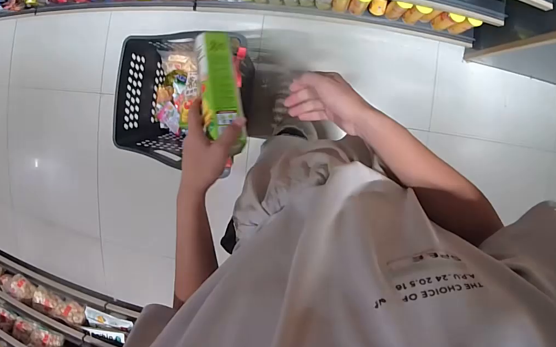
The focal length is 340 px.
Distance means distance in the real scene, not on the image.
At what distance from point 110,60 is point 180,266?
143.3 centimetres

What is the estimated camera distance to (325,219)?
0.324m

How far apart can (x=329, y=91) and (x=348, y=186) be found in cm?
14.3

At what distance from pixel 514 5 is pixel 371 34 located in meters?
0.649

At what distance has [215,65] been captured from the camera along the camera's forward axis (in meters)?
0.523

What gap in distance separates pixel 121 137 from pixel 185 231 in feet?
2.472

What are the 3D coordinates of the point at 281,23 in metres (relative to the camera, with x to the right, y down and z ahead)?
(0.014, -0.644, 1.357)

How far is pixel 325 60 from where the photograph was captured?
4.539ft

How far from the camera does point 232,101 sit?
0.504 metres

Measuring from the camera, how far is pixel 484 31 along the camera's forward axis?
1086mm

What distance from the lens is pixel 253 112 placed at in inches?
56.54

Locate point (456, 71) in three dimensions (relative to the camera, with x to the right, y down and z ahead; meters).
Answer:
(0.802, -0.447, 1.324)

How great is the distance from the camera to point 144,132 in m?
1.183

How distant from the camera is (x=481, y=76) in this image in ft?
4.313

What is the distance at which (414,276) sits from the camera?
0.777 feet

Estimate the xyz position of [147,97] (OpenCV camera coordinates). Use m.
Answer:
(-0.491, -0.277, 1.177)
